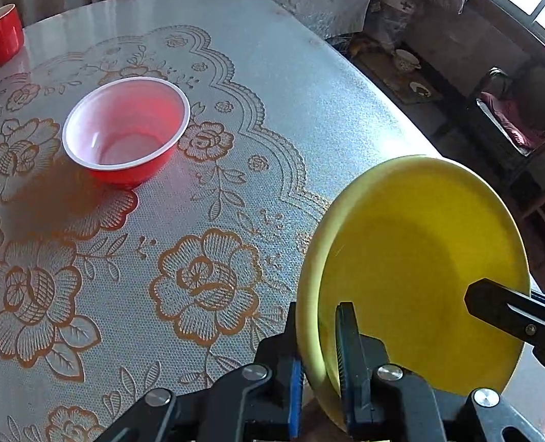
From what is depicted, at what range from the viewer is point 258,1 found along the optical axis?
1.696 feet

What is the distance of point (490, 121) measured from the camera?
1332 millimetres

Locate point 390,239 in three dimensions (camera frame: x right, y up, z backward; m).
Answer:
(0.051, -0.008, -0.129)

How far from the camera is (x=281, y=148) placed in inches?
12.50

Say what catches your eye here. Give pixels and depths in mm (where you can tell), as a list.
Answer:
- table [300,76]: 394 mm
- flowered tablecloth [30,270]

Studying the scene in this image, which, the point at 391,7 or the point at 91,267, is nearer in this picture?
the point at 91,267

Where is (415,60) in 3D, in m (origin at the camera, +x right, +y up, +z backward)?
(1.054, 1.260, -2.020)

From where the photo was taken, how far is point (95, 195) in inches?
9.93

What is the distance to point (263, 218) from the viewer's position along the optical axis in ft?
0.891

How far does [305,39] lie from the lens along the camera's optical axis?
46.0 cm

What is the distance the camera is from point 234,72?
1.221 ft

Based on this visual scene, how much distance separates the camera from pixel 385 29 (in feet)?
6.423

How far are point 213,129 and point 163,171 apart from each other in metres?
0.072

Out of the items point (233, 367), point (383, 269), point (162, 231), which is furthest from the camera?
point (162, 231)

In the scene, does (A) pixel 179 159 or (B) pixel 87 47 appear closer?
(A) pixel 179 159

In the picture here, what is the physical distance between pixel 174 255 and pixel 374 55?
2.421 m

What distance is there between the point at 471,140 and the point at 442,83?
704 millimetres

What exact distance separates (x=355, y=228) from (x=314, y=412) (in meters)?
0.154
